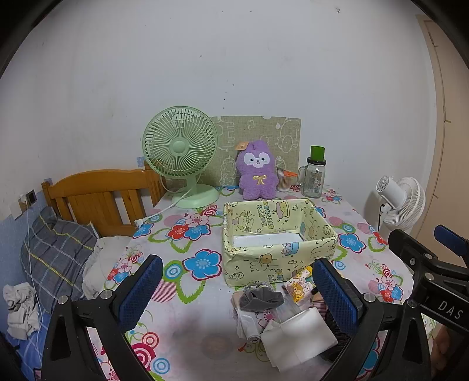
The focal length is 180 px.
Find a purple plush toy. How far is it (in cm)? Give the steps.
Position in the image: (254, 161)
Edge pixels: (240, 174), (274, 167)
Span in the image = sqrt((274 - 240)^2 + (174 - 167)^2) = 35 px
Real span: about 12.3 cm
Depth = focal length * real span / span in the image = 180 * 12.3 / 35 = 63.3 cm
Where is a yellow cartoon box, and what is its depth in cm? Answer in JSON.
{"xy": [271, 263], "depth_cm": 27.3}
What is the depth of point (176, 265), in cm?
35.7
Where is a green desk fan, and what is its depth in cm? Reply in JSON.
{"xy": [179, 142], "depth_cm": 43.9}
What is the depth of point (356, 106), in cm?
58.5
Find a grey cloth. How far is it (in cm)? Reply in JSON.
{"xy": [259, 299], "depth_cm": 22.5}
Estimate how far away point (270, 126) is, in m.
0.644
